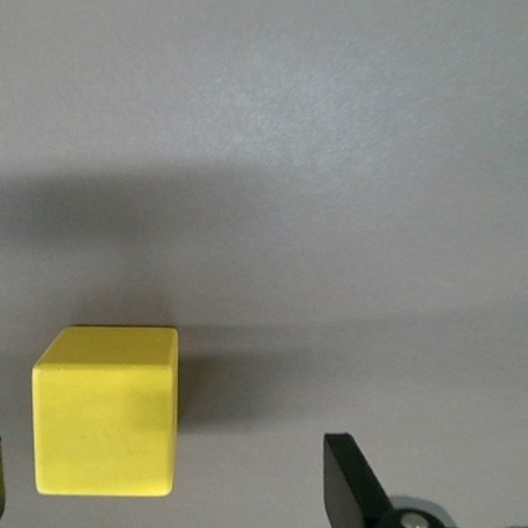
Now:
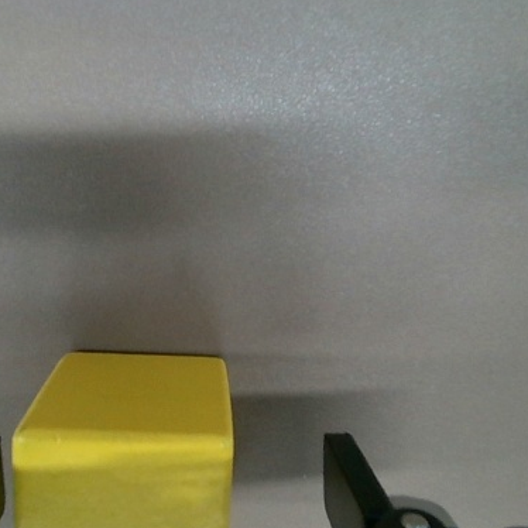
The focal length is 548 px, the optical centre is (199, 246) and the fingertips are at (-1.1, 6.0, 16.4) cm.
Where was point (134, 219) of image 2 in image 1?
[112, 234]
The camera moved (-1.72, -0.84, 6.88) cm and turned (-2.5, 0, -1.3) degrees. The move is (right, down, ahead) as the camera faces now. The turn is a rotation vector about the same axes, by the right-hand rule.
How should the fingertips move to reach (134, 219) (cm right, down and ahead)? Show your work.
Same point in image 1: (112, 234)
Lens distortion: small
Without the rotation = (112, 234) rotated by (2.5, 0, 1.3) degrees = (112, 208)
Shift in x = 112 - 134 = -22 px
Pixels from centre = 112 - 199 = -87 px
Depth = (focal length * move right - pixels from centre * move ahead) / shift = (548 * (-1.72) - (-87) * 6.88) / (-22) = (-942.56 - (-598.56)) / (-22) = -344 / (-22) = 15.6 cm
Right of the camera = (x - centre x) * depth / focal length = (134 - 199) * 15.6 / 548 = -1.9 cm
Down from the camera = (y - centre y) * depth / focal length = (219 - 246) * 15.6 / 548 = -0.8 cm
Offset = (right, down, depth) - fingertips = (-1.9, -0.8, 15.6) - (-1.1, 6.0, 16.4) = (-0.8, -6.8, -0.8) cm
Would the fingertips close on that exact spot? no
